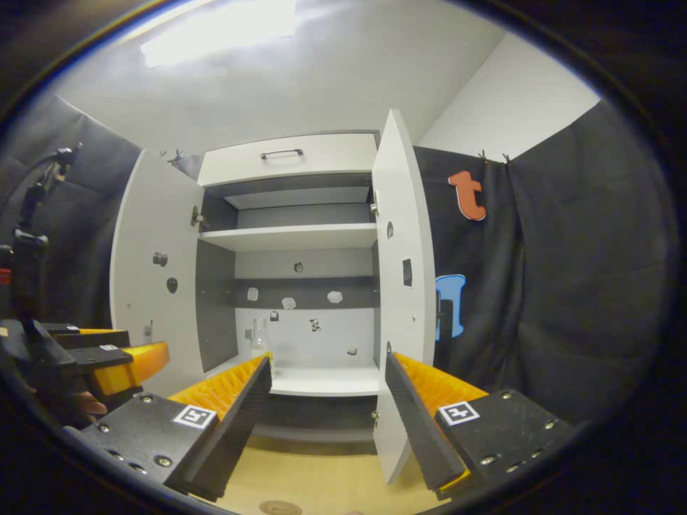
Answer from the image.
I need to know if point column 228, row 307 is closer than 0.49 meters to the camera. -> no
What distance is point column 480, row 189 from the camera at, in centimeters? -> 94.9 centimeters
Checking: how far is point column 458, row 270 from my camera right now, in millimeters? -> 879 millimeters
